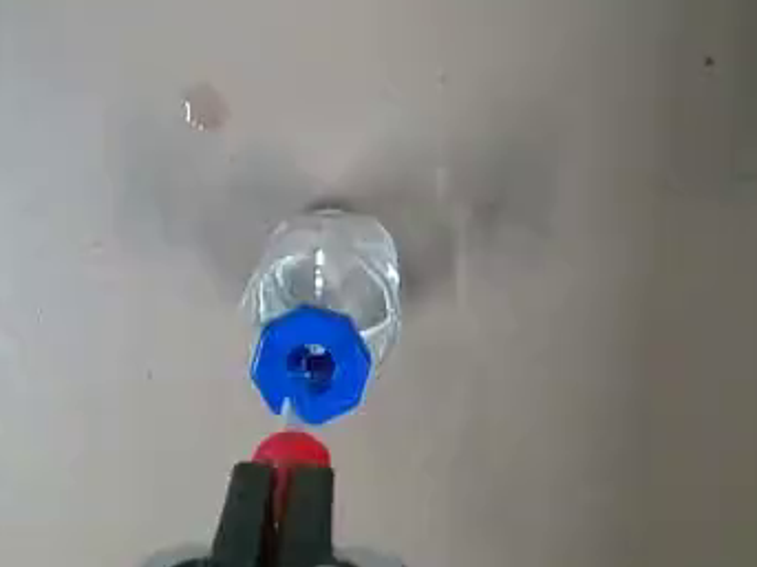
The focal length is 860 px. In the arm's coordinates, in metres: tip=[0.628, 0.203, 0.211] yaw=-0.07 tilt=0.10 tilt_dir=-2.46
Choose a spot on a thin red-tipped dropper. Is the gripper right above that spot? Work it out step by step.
Thin red-tipped dropper: pixel (290, 453)
Where the gripper would land: (330, 329)
Error right in the picture ≈ 0.000 m
Error up in the picture ≈ 0.008 m, after correcting for the viewing angle (in raw pixels, the point is below the landing spot)
Picture right, in the arm's axes = (cos(yaw), sin(yaw)) = (cos(-0.07), sin(-0.07)) = (0.998, -0.070)
Picture up, in the arm's axes = (-sin(yaw), cos(yaw)) = (0.070, 0.998)
Move = error right × picture right + error up × picture up = 0.000 × (0.998, -0.070) + 0.008 × (0.070, 0.998) = (0.001, 0.008) m
New position = tip + move = (0.628, 0.203) + (0.001, 0.008) = (0.629, 0.211) m
Length of the move = √(0.001² + 0.008²) = 0.008 m
Lined up (within 0.02 m)? 0.008 < 0.02, so yes
